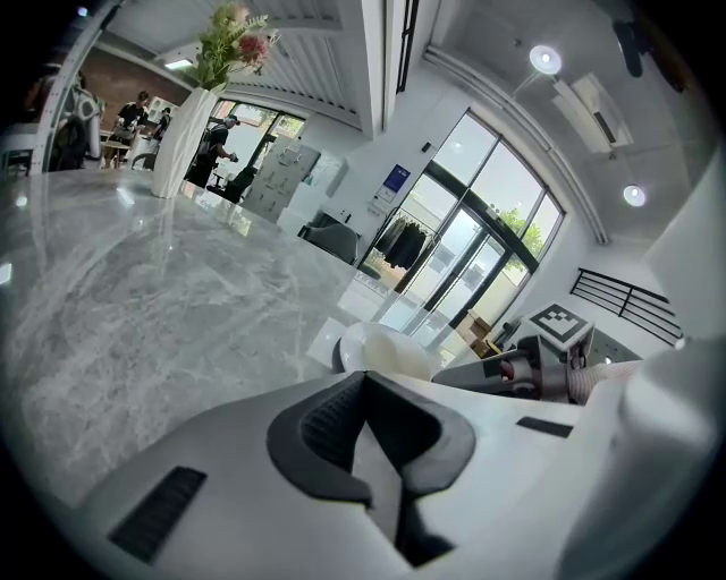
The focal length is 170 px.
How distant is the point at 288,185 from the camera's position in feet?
8.04

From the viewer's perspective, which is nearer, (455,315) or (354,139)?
(354,139)

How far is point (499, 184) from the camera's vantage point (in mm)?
2721

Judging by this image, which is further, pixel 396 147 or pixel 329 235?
pixel 396 147

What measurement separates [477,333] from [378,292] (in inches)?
145.78

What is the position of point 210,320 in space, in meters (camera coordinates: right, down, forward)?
(-0.140, 0.027, 0.127)

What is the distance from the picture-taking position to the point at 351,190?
2822mm

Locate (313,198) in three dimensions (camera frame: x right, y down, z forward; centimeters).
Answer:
(-76.0, -144.2, 246.4)

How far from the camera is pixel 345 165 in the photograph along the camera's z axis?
2547mm

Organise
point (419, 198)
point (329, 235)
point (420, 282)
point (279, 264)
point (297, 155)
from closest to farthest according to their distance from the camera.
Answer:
point (279, 264)
point (329, 235)
point (297, 155)
point (419, 198)
point (420, 282)

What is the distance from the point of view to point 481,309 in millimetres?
3618

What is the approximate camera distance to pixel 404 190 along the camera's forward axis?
2.77m

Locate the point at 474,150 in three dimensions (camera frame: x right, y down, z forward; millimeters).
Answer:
(2297, -2874, 2553)

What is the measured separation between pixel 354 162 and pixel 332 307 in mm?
3335

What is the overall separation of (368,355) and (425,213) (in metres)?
3.48

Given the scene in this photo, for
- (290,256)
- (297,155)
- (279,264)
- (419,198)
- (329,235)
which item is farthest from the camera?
(419,198)

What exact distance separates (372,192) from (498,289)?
355.0 centimetres

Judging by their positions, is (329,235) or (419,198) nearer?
(329,235)

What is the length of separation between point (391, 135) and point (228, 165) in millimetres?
3540

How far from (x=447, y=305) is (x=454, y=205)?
213.4 centimetres

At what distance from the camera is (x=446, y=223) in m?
3.09

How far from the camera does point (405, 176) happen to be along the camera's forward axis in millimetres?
2688

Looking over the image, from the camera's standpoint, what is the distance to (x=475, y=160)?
2.62 meters
